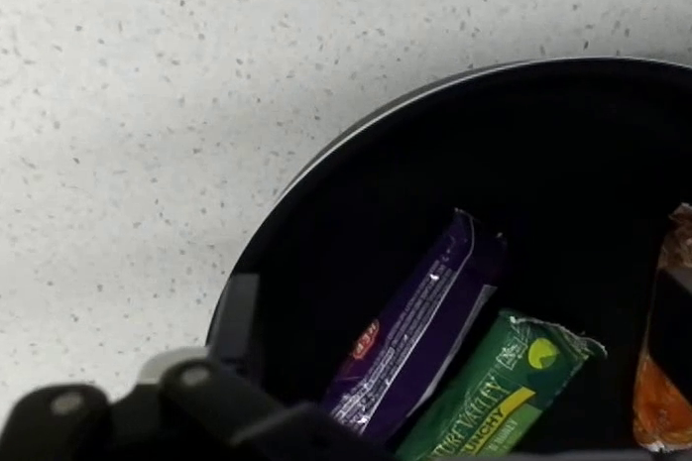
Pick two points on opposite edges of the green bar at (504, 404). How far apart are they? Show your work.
Real span ≈ 4.1 cm
Edge pixels: (460, 371), (531, 424)
Span in pixels = √((531 - 460)² + (424 - 371)²) = 89 px
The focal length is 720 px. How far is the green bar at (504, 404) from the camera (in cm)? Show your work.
Depth = focal length × real span / span in pixels = 720 × 4.1 / 89 = 33.2 cm
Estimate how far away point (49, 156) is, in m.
0.306
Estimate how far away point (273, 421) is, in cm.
9.6
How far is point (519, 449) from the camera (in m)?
0.367
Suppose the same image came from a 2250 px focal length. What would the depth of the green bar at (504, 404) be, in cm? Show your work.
Depth = focal length × real span / span in pixels = 2250 × 4.1 / 89 = 103.7 cm
